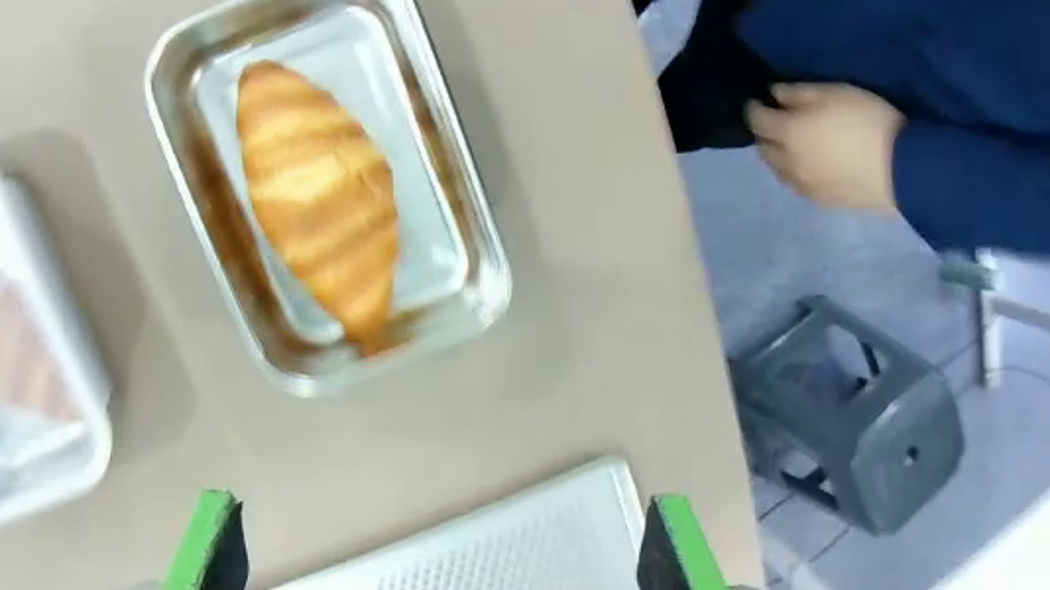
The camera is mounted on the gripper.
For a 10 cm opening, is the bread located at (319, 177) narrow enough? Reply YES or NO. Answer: YES
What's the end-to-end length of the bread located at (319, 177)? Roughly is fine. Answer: The object referred to as the bread located at (319, 177) is roughly 12 cm long.
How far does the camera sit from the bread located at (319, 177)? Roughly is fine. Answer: The bread located at (319, 177) sits 32 cm from the camera.
